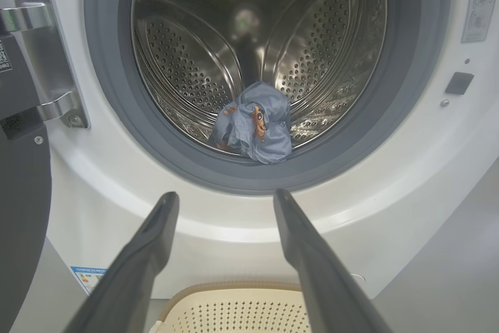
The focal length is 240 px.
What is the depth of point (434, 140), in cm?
26.3
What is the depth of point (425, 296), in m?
0.482
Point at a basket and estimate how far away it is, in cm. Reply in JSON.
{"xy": [244, 307], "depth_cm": 39.3}
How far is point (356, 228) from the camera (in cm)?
32.6
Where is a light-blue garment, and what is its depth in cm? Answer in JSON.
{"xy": [253, 123], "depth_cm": 31.8}
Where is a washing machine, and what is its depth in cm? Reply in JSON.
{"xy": [109, 64], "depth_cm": 21.1}
